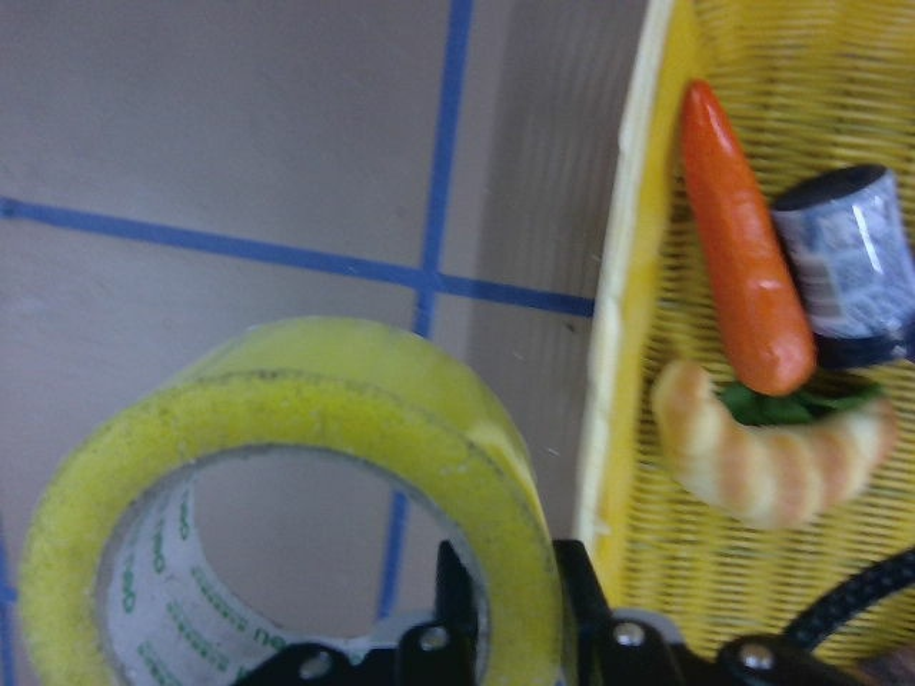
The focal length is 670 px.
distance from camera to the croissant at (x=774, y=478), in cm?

31.9 centimetres

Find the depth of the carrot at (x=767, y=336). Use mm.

301 millimetres

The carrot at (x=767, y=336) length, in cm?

13.9 centimetres

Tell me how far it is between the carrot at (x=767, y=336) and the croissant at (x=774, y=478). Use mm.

71 millimetres

